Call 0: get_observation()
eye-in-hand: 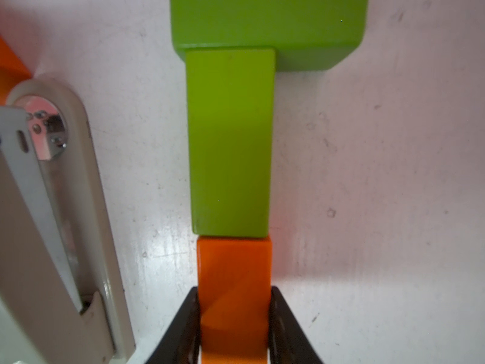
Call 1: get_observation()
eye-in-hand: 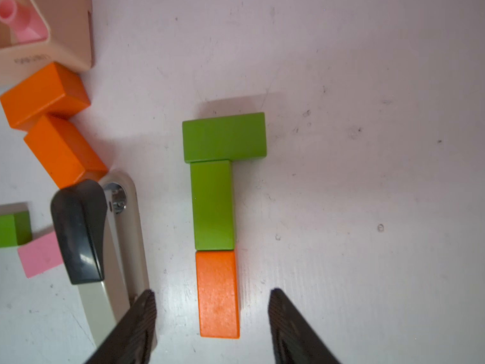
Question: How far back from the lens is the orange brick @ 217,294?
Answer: 0.156m.

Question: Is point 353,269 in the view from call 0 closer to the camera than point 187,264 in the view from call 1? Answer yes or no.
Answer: Yes.

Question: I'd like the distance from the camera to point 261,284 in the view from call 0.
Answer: 0.081m.

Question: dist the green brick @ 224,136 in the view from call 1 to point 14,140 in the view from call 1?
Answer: 0.215m.

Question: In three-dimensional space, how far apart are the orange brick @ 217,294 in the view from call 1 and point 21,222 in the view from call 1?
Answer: 0.198m.

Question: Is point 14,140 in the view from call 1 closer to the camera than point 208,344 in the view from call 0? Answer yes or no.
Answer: No.

